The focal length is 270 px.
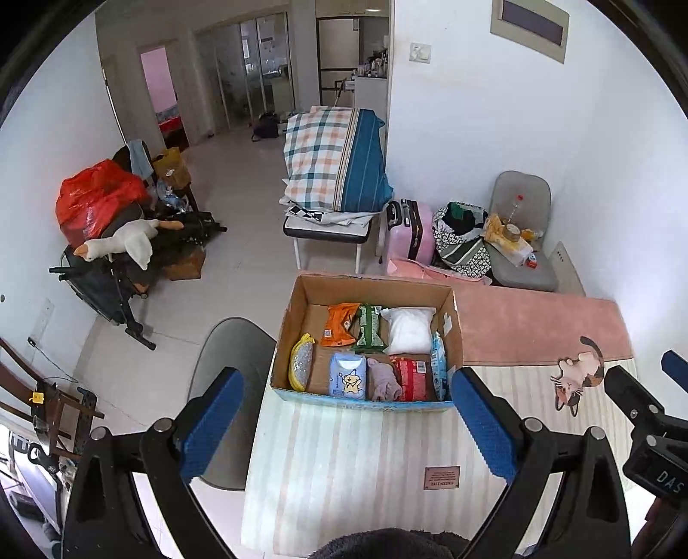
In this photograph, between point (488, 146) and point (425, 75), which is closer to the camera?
point (425, 75)

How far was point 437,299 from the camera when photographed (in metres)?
0.544

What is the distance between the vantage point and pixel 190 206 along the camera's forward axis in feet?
5.611

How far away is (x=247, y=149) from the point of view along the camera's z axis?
108.15 inches

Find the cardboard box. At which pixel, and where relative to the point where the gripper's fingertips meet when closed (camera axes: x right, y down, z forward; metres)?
[452,320], offset (0.209, 0.025, 0.359)

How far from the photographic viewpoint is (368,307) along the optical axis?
0.542 meters

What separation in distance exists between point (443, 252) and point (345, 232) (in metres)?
0.458

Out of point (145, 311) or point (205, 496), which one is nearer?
point (205, 496)

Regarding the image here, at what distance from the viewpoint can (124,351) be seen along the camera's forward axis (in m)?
1.218

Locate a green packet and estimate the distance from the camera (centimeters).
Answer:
(369, 326), 52.0 centimeters

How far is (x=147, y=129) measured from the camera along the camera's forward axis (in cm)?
208.8

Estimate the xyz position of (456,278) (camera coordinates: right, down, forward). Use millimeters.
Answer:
(495, -55, 1114)

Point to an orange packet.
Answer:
(340, 323)

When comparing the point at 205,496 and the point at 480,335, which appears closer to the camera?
the point at 480,335

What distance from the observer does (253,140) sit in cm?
293.4

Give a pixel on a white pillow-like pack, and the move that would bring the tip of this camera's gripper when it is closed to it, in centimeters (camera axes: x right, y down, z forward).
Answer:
(409, 330), offset (12.3, 4.2, 37.3)

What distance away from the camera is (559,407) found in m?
0.424

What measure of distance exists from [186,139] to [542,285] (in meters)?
4.808

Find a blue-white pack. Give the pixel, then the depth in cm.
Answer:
(439, 366), 47.1 cm

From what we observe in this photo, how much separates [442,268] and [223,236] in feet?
5.004

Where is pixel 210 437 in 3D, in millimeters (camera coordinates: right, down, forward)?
(-49, 53, 76)

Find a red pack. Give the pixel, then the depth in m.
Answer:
(412, 377), 0.461 m

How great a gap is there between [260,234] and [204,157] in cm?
206.3
